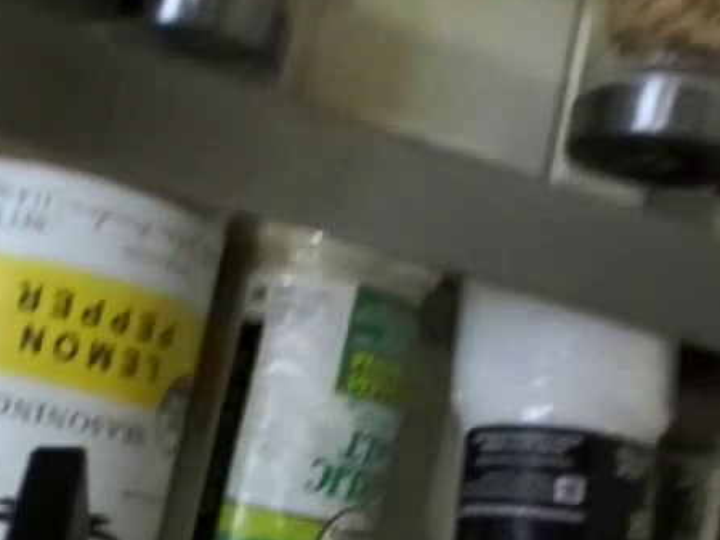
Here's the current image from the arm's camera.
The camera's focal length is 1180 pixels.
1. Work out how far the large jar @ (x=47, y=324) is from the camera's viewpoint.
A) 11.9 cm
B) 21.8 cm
B)
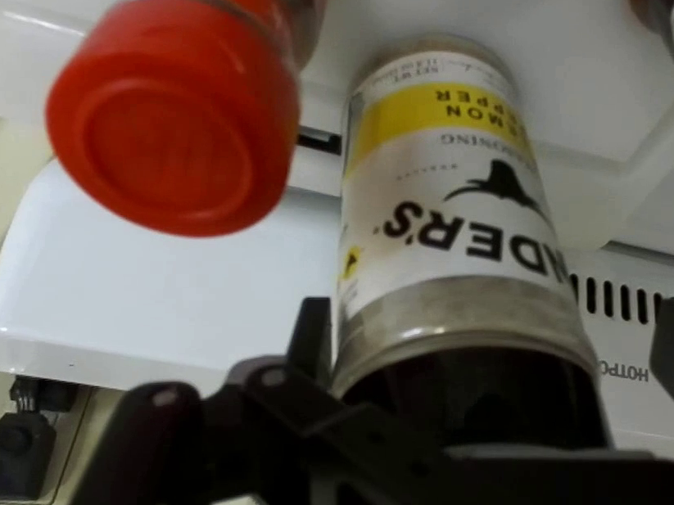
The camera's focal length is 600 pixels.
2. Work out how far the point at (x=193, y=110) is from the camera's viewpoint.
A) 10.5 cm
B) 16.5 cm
A)
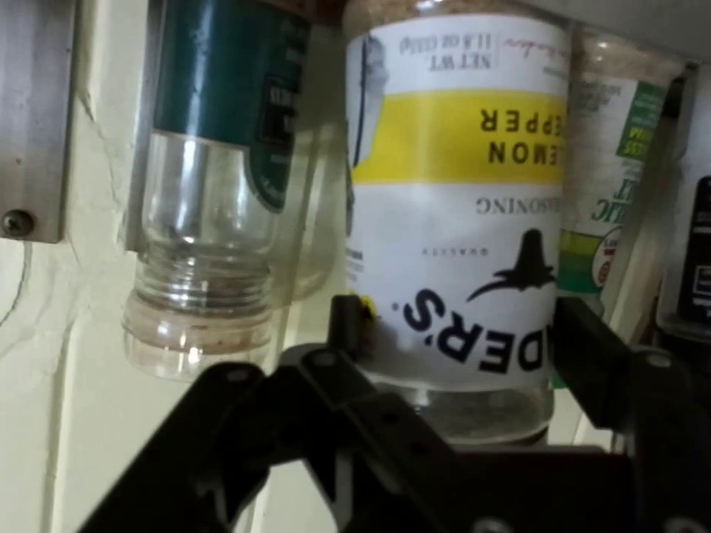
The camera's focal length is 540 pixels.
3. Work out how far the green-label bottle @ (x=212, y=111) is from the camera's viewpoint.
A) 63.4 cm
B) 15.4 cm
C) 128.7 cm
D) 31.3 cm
B)
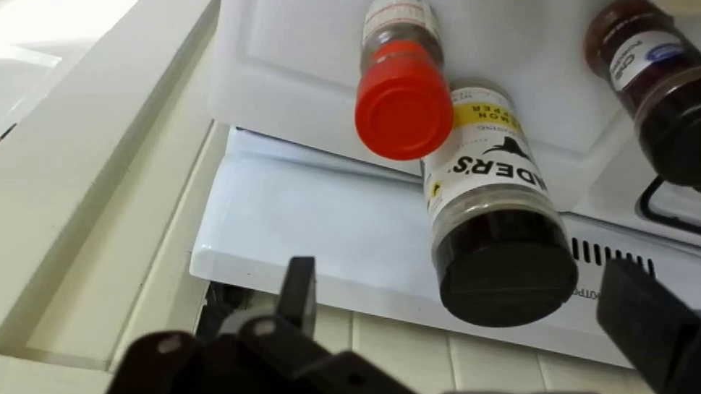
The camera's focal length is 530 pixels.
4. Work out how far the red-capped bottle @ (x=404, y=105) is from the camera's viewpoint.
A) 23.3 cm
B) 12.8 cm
A)
